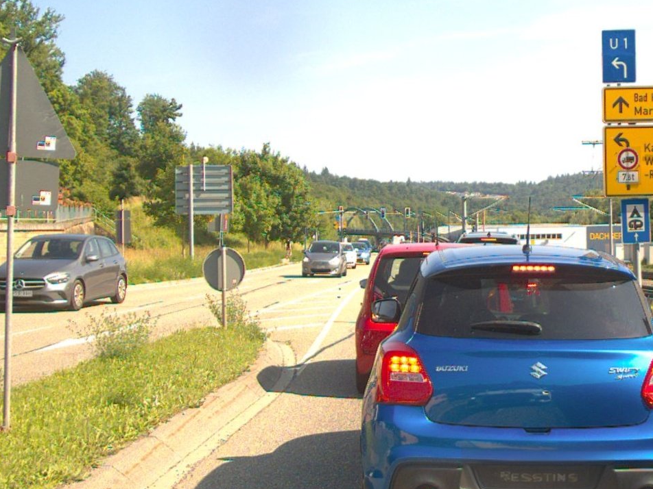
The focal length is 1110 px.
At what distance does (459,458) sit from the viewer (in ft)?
16.8

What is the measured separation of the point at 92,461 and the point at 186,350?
5.61m

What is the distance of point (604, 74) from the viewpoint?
18.9 metres

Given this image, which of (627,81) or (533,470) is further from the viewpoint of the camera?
(627,81)

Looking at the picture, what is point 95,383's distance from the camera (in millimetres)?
10348

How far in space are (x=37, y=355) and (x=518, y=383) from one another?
10779 mm

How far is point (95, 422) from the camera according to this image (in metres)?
8.17

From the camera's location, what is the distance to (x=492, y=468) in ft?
16.6

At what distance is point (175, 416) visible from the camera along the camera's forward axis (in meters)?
8.85

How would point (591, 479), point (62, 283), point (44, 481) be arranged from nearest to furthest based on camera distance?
point (591, 479) → point (44, 481) → point (62, 283)

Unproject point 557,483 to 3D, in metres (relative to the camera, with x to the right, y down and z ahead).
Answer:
(1.07, 1.05, 5.04)

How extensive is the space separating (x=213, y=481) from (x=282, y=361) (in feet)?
21.8

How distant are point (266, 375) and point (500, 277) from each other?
6.69 meters

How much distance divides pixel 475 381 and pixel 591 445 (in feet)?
2.00

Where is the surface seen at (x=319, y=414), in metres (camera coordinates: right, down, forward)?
(-0.05, 1.42, 9.74)

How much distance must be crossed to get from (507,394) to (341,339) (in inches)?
478

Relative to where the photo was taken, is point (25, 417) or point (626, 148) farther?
point (626, 148)

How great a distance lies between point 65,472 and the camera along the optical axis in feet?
21.2

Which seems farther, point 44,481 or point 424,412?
point 44,481

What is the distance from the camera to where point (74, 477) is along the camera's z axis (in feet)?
21.2

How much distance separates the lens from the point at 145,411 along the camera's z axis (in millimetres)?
8753

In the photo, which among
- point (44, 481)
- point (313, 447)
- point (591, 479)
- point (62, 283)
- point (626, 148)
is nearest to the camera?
point (591, 479)

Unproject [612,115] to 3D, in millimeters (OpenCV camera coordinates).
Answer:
(4947, -2140, 18854)
